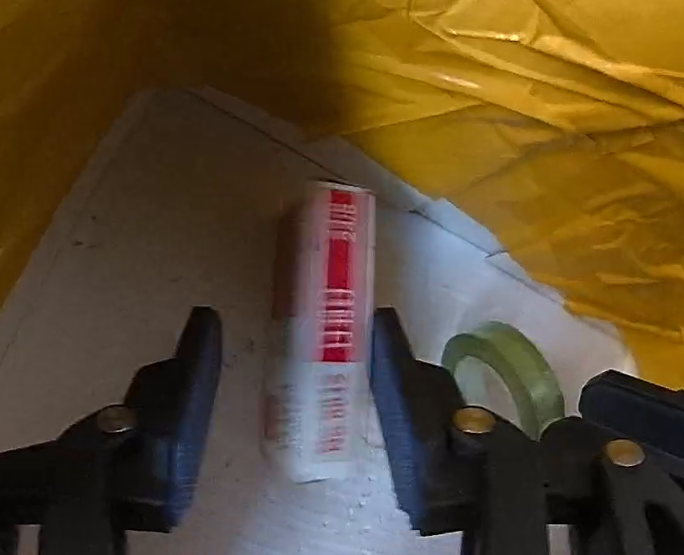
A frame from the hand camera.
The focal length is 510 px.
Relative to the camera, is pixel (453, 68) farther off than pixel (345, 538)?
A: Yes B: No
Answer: B
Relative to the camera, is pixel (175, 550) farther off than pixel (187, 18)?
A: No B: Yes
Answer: B
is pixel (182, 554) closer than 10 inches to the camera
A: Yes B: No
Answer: A
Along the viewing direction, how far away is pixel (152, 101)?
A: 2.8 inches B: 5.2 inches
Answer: B
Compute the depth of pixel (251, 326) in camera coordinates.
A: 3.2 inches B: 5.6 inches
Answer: B
